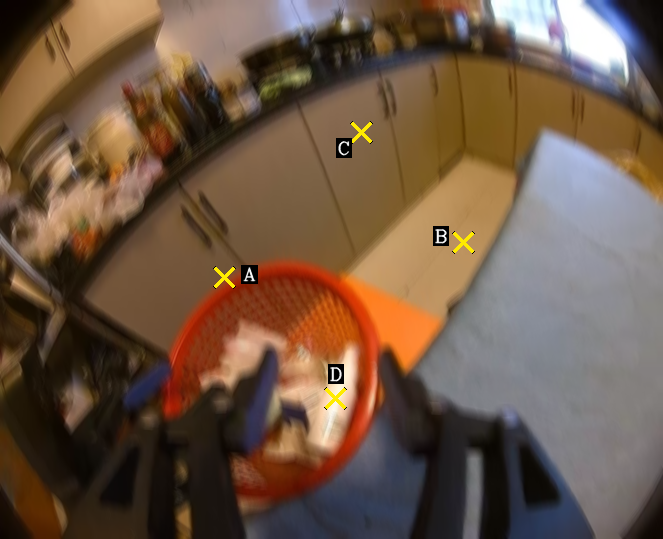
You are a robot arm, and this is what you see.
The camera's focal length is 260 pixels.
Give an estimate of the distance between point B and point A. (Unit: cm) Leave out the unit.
100.6

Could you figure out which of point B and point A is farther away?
point B

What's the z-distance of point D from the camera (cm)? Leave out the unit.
19.2

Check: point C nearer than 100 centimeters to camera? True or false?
True.

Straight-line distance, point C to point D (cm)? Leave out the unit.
86.9

